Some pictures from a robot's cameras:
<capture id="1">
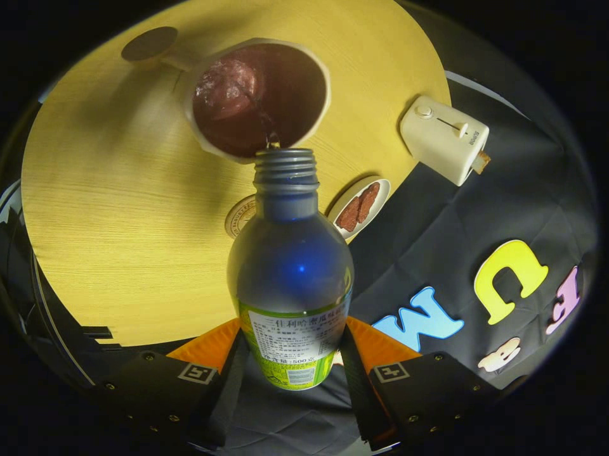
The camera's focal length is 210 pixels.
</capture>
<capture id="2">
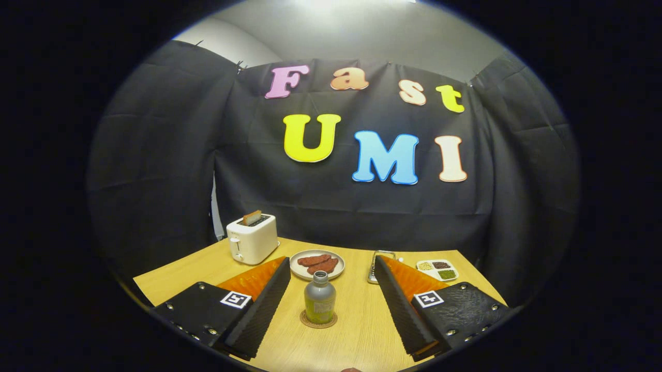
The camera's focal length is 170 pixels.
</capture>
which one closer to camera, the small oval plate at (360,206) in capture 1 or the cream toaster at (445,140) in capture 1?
The cream toaster is closest.

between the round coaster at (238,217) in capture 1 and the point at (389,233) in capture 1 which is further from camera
The point at (389,233) in capture 1.

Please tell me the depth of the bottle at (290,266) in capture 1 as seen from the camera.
Roughly 78 millimetres.

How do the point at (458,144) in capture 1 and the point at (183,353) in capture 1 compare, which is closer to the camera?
I'd say the point at (183,353) in capture 1.

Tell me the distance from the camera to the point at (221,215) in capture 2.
Maybe 1011 millimetres.

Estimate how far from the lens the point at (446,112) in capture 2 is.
Roughly 652 millimetres.

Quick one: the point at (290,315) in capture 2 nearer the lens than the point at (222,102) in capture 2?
yep

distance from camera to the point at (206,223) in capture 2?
912 millimetres, roughly.

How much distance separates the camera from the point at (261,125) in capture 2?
The depth is 889 millimetres.

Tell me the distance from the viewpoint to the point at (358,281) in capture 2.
I'd say 439 millimetres.

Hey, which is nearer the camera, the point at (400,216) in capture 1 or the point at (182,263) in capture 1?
That's the point at (182,263) in capture 1.

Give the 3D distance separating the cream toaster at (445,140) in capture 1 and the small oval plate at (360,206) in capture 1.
Looks like 281 millimetres.

